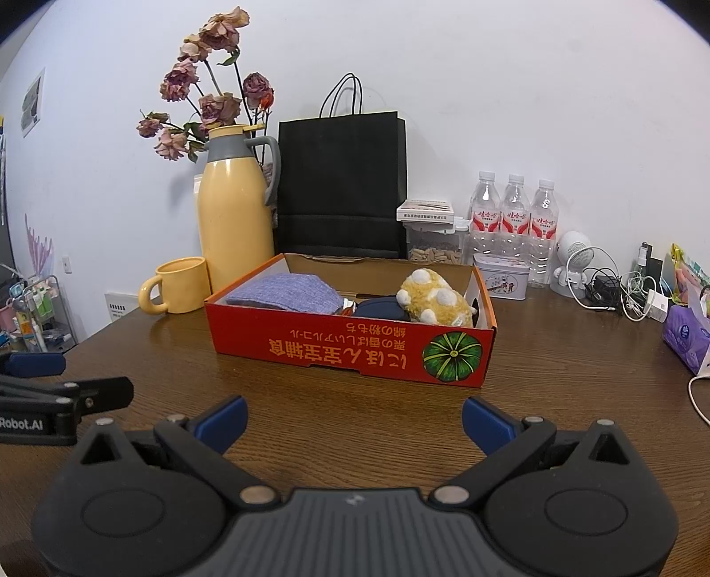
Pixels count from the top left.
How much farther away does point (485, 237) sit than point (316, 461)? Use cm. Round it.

roughly 36 centimeters

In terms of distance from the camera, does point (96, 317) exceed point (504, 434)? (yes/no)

yes

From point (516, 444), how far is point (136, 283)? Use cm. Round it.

roughly 129 centimeters

